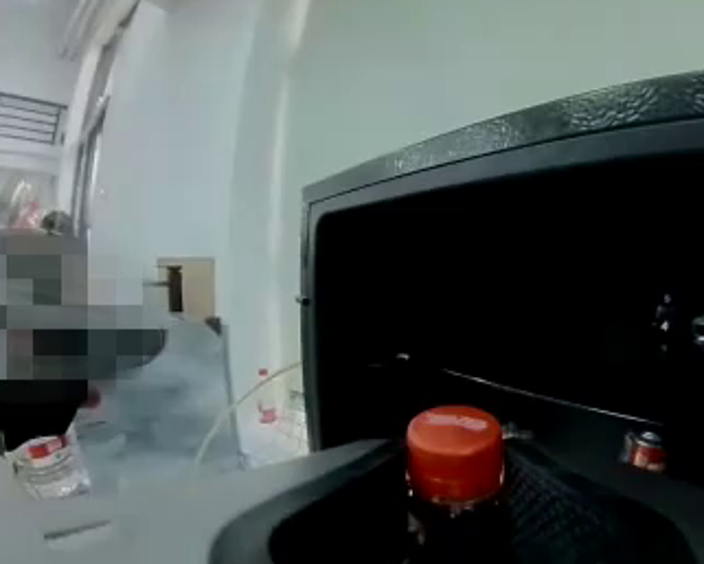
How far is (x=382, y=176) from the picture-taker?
22.4 cm

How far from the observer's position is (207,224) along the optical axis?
1.248m

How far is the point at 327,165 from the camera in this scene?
1124 millimetres

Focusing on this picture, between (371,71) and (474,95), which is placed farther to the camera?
(371,71)

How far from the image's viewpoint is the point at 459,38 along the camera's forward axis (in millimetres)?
789

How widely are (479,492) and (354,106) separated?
3.794 feet

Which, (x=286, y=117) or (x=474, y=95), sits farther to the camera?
(x=286, y=117)

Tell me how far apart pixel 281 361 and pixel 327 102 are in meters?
0.974

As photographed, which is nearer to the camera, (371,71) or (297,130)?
(371,71)

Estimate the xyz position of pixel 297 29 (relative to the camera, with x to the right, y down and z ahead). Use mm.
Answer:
(-291, -1036, 1237)

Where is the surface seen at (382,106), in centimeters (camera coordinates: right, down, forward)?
(7.1, -54.5, 96.8)

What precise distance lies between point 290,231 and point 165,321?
51.3 centimetres

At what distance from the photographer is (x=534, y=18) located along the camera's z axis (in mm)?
644

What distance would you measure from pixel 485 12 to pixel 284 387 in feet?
4.749

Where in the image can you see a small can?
(643, 450)

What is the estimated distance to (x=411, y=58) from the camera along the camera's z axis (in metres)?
0.895

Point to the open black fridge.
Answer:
(531, 288)

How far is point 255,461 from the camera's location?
1.165 metres

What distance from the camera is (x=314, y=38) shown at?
3.858ft
